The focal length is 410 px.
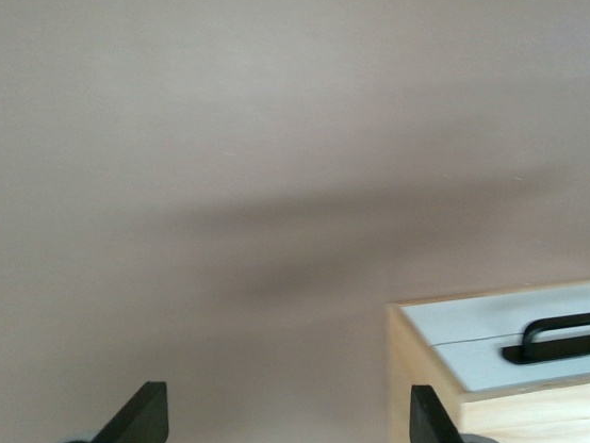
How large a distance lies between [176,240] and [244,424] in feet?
0.875

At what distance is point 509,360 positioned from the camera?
374mm

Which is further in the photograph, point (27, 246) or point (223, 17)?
point (27, 246)

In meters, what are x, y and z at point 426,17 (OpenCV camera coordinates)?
(0.145, -0.224, 0.451)

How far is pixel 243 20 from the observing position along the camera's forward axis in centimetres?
43.6

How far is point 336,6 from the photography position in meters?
0.441

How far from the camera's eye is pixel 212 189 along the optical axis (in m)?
0.473

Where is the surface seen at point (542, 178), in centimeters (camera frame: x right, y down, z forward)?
(31.4, -5.5, 50.7)

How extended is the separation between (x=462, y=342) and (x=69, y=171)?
0.454m

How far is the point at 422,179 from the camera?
49.3cm

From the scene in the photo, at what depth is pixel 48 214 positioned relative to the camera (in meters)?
0.463

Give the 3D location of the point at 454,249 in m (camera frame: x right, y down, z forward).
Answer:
(0.204, 0.036, 0.517)

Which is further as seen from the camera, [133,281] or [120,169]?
[133,281]

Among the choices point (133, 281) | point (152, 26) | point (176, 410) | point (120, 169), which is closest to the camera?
point (152, 26)

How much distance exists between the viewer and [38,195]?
1.500 feet

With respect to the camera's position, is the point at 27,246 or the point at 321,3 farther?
the point at 27,246

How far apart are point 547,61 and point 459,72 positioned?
11.1 centimetres

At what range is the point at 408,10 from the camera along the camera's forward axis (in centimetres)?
44.8

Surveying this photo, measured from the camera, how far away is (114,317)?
496mm

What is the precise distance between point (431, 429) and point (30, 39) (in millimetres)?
491

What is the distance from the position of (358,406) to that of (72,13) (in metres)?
0.567

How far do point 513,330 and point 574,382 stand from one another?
0.098m

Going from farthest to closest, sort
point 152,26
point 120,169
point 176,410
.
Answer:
point 176,410
point 120,169
point 152,26
